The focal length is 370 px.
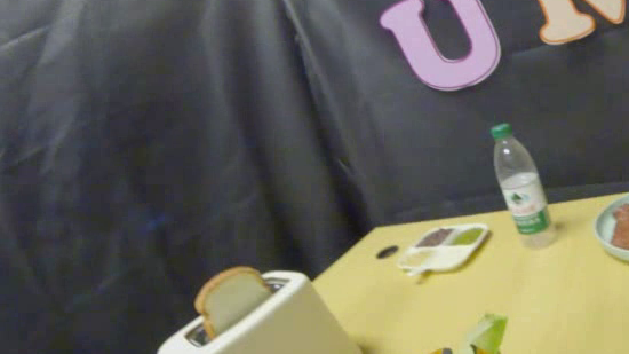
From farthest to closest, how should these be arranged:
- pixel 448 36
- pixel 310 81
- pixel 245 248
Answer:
pixel 310 81, pixel 245 248, pixel 448 36

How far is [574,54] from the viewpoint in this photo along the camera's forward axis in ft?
2.002

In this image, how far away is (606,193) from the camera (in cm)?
65.6

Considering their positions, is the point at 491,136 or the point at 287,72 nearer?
the point at 491,136

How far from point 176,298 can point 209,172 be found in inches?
14.80

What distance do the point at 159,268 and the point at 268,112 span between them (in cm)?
58.0

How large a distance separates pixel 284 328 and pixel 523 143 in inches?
28.15

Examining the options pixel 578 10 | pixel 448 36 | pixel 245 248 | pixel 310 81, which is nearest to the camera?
pixel 578 10

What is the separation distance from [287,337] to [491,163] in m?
0.719

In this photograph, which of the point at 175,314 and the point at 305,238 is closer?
the point at 175,314

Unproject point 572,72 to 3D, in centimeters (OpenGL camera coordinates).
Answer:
(51.7, 27.4, -63.0)

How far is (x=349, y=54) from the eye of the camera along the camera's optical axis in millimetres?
1074

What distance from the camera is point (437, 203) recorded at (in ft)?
3.434

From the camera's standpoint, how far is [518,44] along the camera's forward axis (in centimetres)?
70.1

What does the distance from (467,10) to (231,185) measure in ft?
2.552

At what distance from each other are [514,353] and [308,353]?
250 mm

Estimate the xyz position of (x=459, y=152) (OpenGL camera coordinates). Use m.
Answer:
(0.376, 0.076, -0.934)

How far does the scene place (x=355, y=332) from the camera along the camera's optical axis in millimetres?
583

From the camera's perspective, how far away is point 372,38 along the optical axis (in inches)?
39.57

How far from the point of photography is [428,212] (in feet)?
3.512

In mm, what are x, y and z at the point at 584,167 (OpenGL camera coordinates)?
(596, 35, -681)

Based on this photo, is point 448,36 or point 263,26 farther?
point 263,26

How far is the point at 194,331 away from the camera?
0.426 meters
